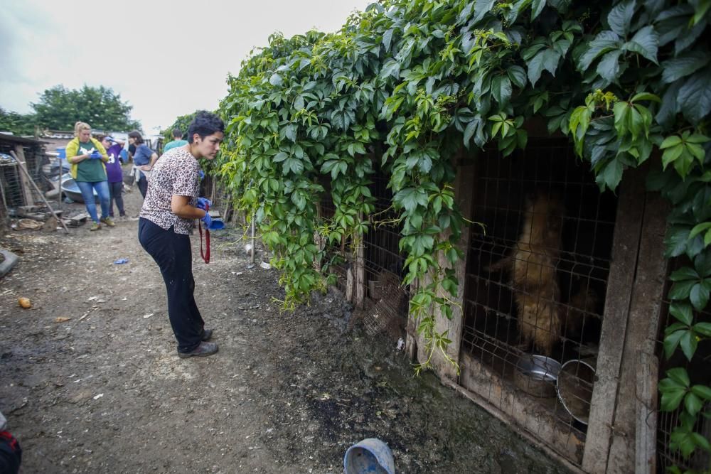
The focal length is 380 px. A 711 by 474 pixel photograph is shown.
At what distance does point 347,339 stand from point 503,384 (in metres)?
1.62

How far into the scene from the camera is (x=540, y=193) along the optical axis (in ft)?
9.18

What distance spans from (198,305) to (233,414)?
2.18 m

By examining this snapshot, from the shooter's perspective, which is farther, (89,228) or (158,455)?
(89,228)

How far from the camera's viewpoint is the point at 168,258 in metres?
3.19

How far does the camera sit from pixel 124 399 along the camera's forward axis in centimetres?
298

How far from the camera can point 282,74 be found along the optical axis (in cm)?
298

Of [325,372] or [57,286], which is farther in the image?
[57,286]

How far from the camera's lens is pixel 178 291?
130 inches

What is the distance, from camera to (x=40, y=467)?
91.9 inches

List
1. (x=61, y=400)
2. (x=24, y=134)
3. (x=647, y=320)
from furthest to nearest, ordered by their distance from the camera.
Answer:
(x=24, y=134) > (x=61, y=400) > (x=647, y=320)

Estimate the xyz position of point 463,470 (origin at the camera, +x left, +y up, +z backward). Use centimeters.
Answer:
(-68, -146, -239)

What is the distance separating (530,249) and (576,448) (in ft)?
4.20

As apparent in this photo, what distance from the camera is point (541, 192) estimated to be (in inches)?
110

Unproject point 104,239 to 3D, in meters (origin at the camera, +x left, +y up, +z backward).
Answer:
(4.78, -0.05, -7.26)

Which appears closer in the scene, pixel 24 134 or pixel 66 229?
pixel 66 229

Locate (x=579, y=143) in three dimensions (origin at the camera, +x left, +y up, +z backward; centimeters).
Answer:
(-86, 36, -146)

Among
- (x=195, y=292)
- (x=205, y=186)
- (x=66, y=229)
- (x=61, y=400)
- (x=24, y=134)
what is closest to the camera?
(x=61, y=400)

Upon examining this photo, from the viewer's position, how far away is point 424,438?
2641 mm

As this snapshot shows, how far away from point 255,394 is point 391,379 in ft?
3.72

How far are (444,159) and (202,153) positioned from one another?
6.79ft

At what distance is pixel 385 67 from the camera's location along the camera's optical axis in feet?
7.61

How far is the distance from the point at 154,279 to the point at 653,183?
571cm
